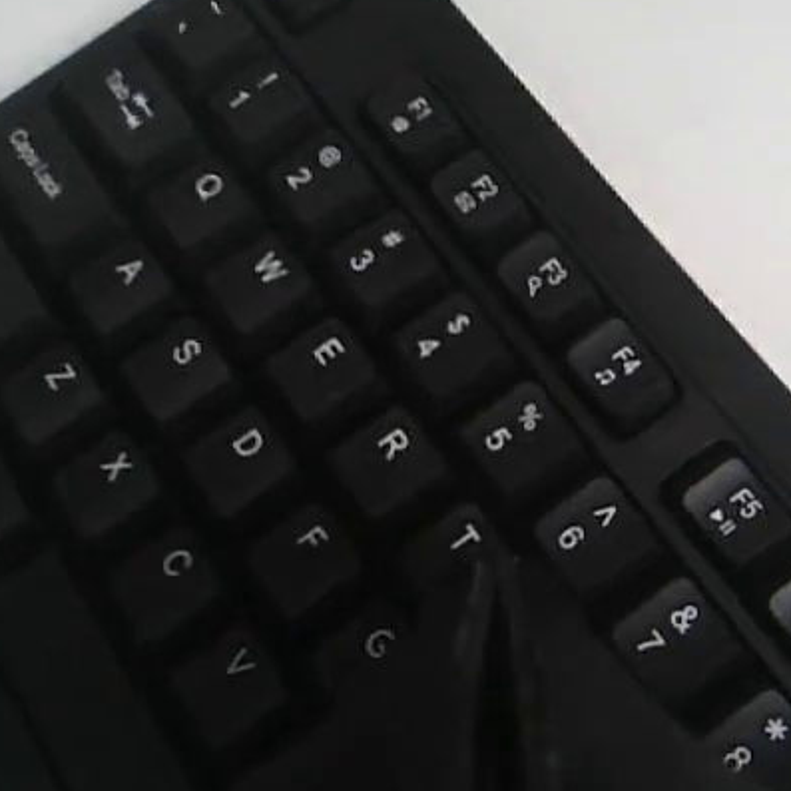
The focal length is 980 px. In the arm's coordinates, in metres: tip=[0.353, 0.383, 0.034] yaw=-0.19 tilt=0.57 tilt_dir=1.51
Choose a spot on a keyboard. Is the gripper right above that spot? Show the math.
Keyboard: at (267, 317)
Going straight down, the gripper lands at: (501, 674)
Gap right in the picture ≈ -0.039 m
Gap up in the picture ≈ 0.056 m
Picture right, in the arm's axes = (cos(yaw), sin(yaw)) = (cos(-0.19), sin(-0.19)) = (0.982, -0.189)
Picture up, in the arm's axes = (-sin(yaw), cos(yaw)) = (0.189, 0.982)
Move = gap right · picture right + gap up · picture up = -0.039 · (0.982, -0.189) + 0.056 · (0.189, 0.982) = (-0.028, 0.062) m
Goal = tip + move = (0.353, 0.383) + (-0.028, 0.062) = (0.325, 0.445) m
Length of the move = √((-0.028)² + 0.062²) = 0.068 m
Lined up (within 0.02 m)? 0.068 ≥ 0.02, so no
